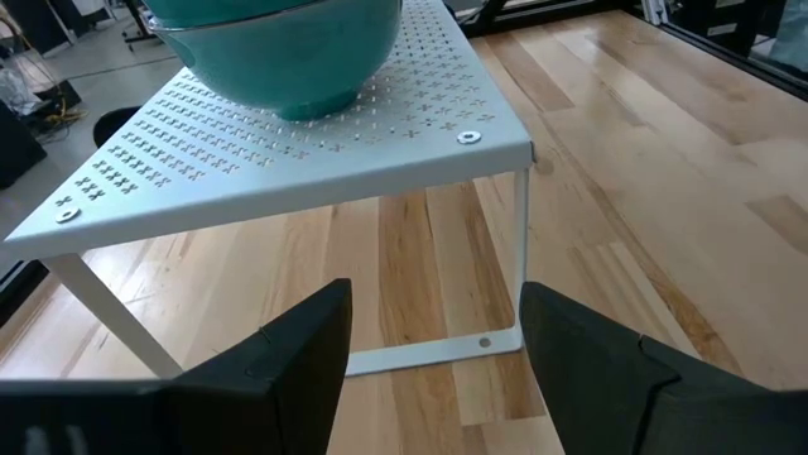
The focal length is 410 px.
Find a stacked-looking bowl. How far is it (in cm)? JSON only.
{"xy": [284, 54], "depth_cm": 15.5}
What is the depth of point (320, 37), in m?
0.153
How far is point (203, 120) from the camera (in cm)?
22.9
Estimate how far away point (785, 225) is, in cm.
27.2
